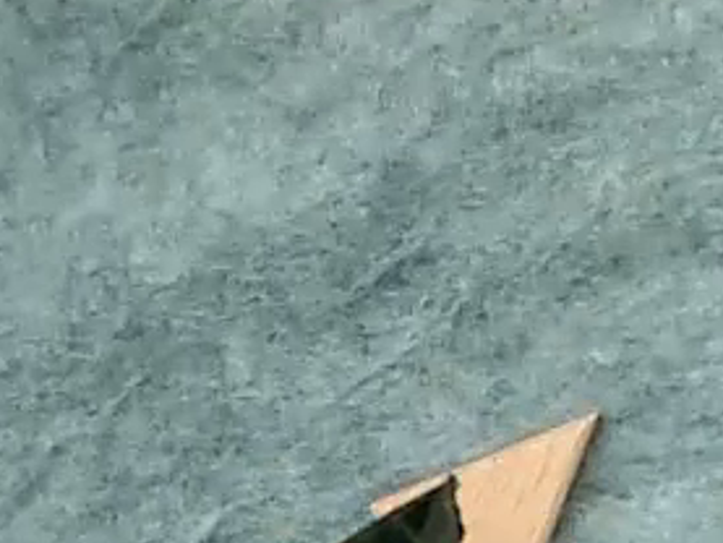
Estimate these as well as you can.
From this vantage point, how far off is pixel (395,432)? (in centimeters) 16.7 cm.
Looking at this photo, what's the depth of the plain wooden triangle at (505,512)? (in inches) About 6.1 in from the camera.
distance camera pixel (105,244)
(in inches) Looks like 6.8 in.
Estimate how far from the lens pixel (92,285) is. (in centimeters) Looks like 17.4 cm.
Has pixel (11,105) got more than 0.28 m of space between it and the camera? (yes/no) No.
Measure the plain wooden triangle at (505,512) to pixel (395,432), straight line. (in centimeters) Somewhere around 2.1 cm.
